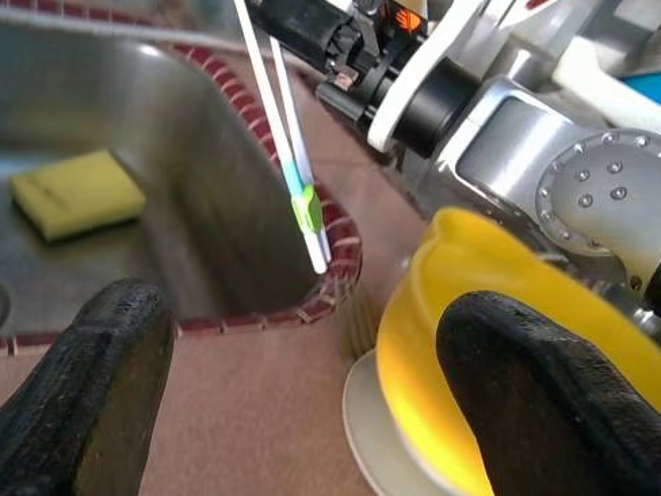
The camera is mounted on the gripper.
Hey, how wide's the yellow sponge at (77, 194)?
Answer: Around 0.093 m.
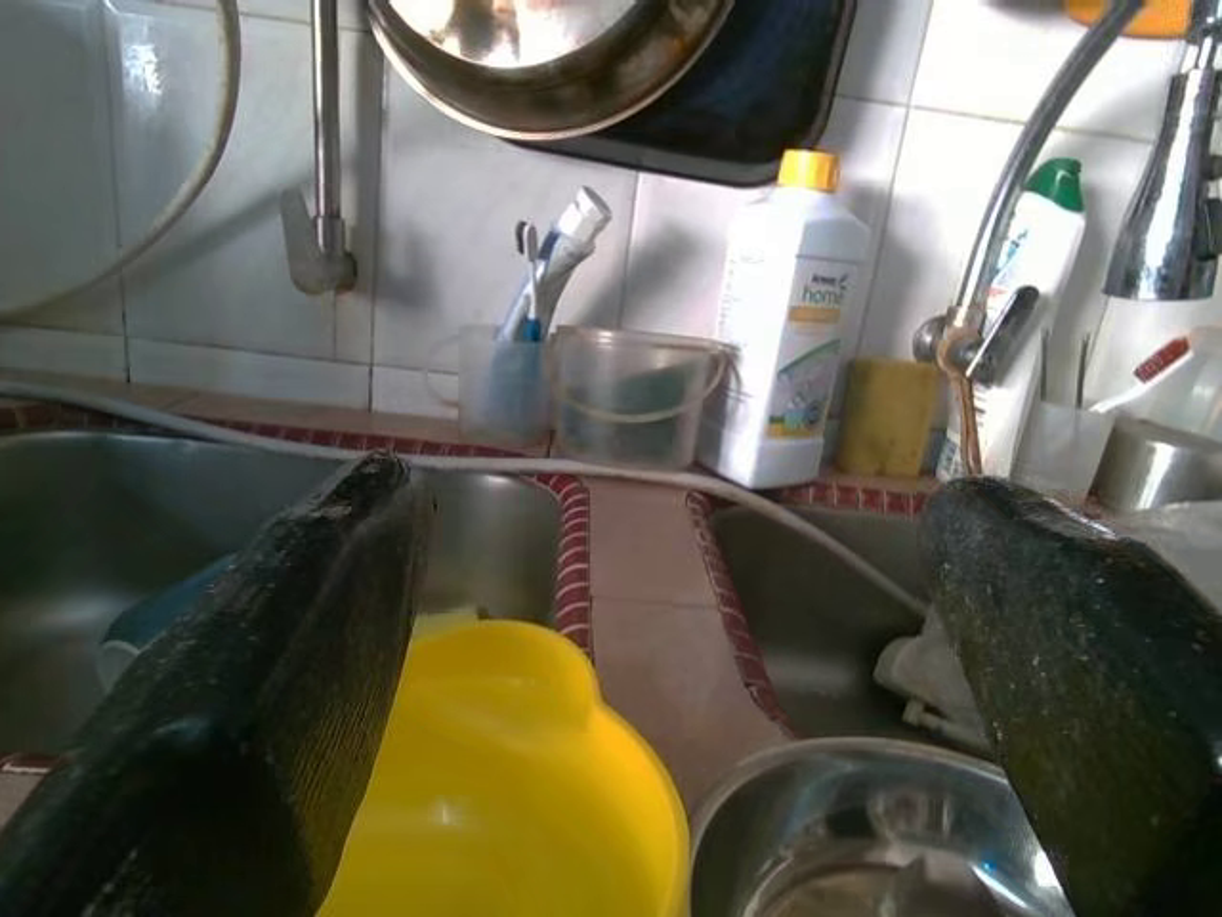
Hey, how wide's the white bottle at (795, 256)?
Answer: Around 0.084 m.
